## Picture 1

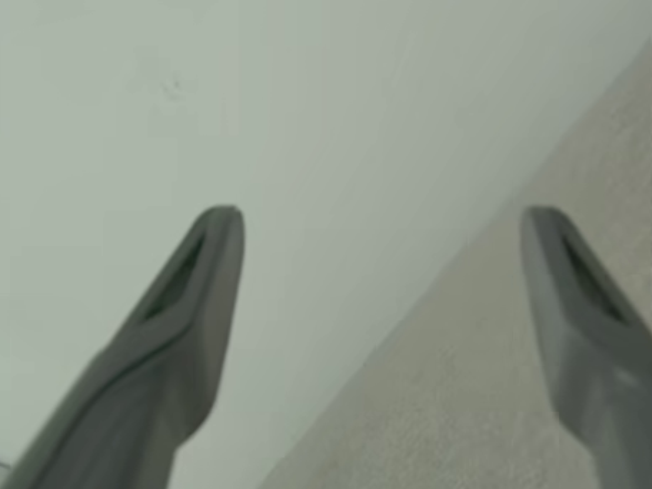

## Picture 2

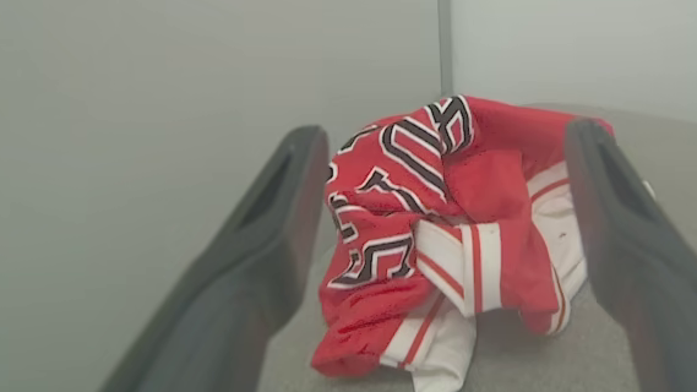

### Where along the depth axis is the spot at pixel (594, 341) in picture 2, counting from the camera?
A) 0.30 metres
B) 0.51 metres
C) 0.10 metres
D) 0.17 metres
A)

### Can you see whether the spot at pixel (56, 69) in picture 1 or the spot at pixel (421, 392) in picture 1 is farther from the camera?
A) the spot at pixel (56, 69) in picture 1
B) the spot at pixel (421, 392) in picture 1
A)

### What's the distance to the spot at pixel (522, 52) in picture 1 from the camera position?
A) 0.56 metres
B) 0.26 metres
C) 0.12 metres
A)

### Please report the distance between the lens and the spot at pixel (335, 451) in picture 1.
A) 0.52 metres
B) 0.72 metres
A)

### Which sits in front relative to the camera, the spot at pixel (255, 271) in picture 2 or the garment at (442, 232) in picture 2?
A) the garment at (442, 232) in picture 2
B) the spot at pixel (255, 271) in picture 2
B)

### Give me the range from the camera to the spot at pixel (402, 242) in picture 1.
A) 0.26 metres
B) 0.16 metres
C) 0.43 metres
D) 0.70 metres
D)

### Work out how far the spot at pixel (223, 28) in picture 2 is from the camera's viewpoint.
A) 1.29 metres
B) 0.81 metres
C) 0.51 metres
C)

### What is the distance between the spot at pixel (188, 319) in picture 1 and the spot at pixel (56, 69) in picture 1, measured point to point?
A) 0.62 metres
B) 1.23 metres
A)

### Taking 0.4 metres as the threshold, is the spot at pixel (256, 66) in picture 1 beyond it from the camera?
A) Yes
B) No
A)

